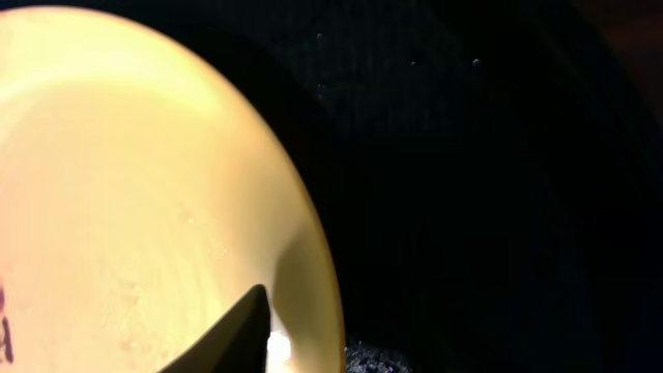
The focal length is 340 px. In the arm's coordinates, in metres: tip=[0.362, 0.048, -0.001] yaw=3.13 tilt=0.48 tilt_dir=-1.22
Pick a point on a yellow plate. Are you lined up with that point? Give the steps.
Yellow plate: pixel (157, 213)
Spot straight below the gripper: (328, 306)
Offset right in the picture ≈ -0.061 m
Offset up in the picture ≈ 0.025 m
Picture right, in the arm's axes = (cos(yaw), sin(yaw)) = (cos(3.13), sin(3.13)) = (-1.000, 0.012)
Picture up, in the arm's axes = (-sin(yaw), cos(yaw)) = (-0.012, -1.000)
Move = offset right × picture right + offset up × picture up = -0.061 × (-1.000, 0.012) + 0.025 × (-0.012, -1.000) = (0.061, -0.026) m
Goal = tip + move = (0.362, 0.048) + (0.061, -0.026) = (0.423, 0.022) m
Length of the move = √(0.061² + (-0.026)²) = 0.066 m
Lined up (within 0.02 m)? 0.066 ≥ 0.02, so no
